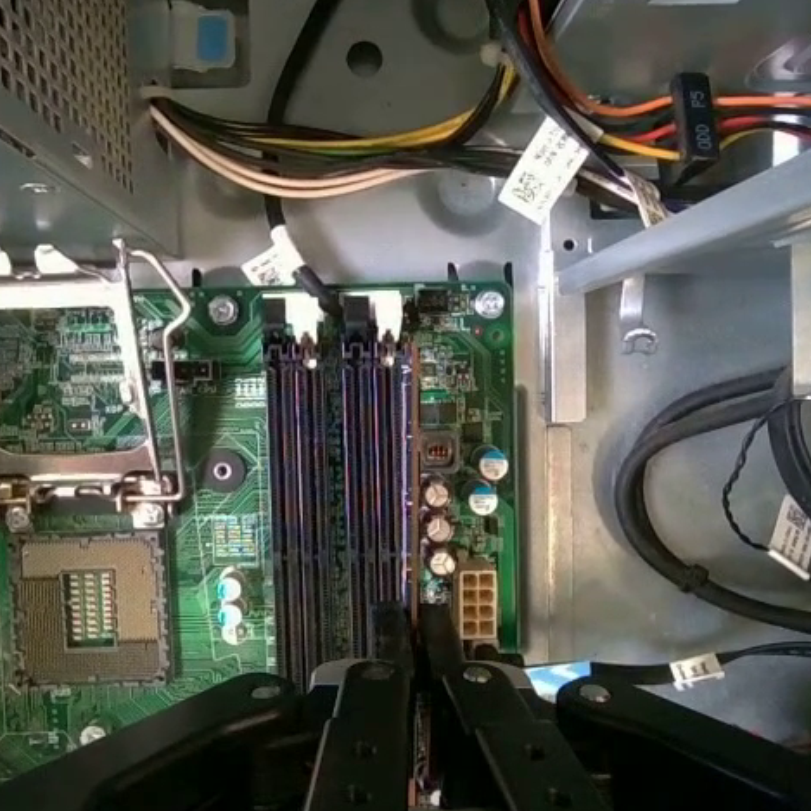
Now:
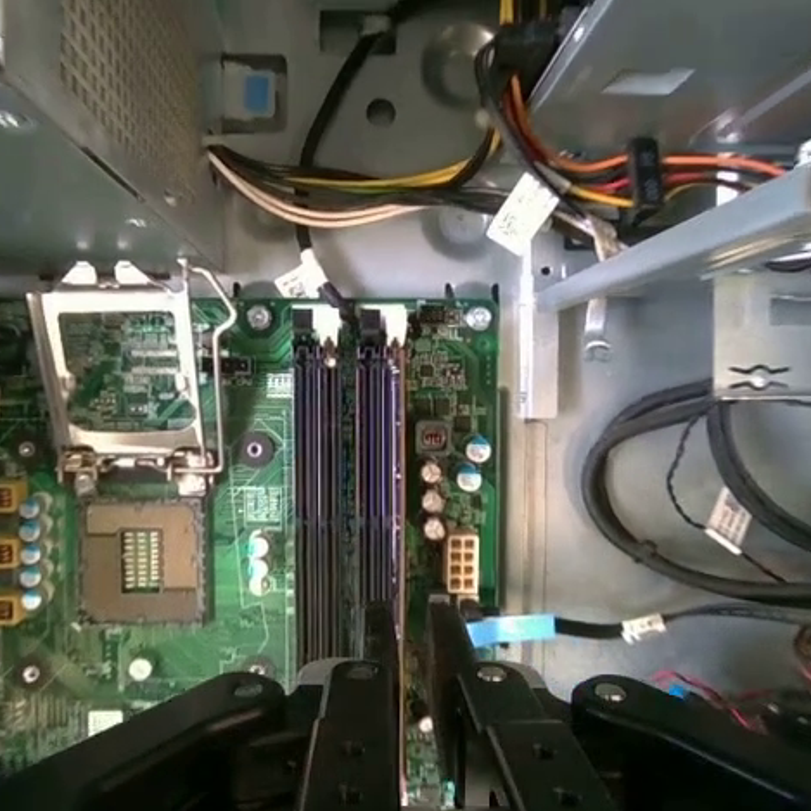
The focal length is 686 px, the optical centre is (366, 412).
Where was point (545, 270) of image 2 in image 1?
[568, 244]
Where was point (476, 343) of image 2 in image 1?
[487, 334]
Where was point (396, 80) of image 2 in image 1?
[382, 17]
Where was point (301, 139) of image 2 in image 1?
[269, 92]
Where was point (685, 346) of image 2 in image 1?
[736, 331]
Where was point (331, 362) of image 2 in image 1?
[311, 362]
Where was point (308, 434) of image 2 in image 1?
[286, 451]
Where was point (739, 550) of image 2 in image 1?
[807, 575]
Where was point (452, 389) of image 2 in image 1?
[459, 391]
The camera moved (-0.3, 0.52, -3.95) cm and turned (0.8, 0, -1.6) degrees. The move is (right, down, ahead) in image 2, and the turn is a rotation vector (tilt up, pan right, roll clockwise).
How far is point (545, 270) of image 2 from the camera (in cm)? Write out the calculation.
Same point in image 1: (568, 244)
Lens distortion: small
With the camera's turn undone = (568, 244) rotated by (-0.8, 0, 1.6) degrees = (572, 260)
Parallax in x = 572 - 545 = 27 px
Pixels from centre = 572 - 366 = 206 px
Depth = (focal length * move right - pixels from centre * move ahead) / parallax = (686 * (-0.3) - 206 * (-3.95)) / 27 = (-205.8 - (-813.7)) / 27 = 607.9 / 27 = 22.5 cm
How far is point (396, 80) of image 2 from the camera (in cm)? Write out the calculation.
Same point in image 1: (382, 17)
Lens distortion: small
With the camera's turn undone = (382, 17) rotated by (-0.8, 0, 1.6) degrees = (393, 30)
Parallax in y = 30 - 80 = -50 px
Pixels from centre = 30 - 412 = -382 px
Depth = (focal length * move down - pixels from centre * move ahead) / parallax = (686 * 0.52 - (-382) * (-3.95)) / (-50) = (356.72 - 1508.9) / (-50) = -1152.18 / (-50) = 23.0 cm
